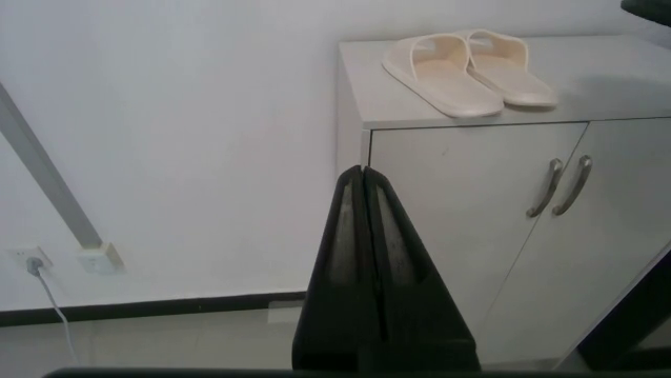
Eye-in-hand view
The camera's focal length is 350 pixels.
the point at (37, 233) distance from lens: 60.0 cm
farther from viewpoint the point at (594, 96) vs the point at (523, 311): the point at (523, 311)
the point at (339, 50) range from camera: 43.8 cm
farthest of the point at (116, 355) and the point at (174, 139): the point at (116, 355)
